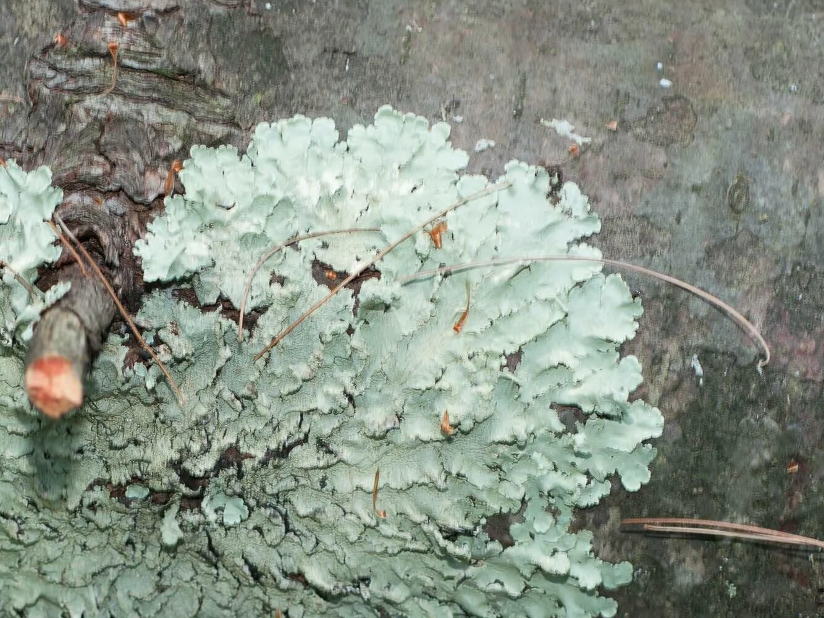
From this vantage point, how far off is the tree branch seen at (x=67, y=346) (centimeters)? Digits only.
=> 25.3
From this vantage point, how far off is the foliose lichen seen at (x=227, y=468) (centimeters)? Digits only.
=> 31.8
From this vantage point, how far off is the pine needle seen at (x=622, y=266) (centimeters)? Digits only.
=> 30.6
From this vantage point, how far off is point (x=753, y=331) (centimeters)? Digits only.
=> 30.7
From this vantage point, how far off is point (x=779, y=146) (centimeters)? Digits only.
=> 30.8
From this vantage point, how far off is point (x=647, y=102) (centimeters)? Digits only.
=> 30.8
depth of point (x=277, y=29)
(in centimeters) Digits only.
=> 30.8
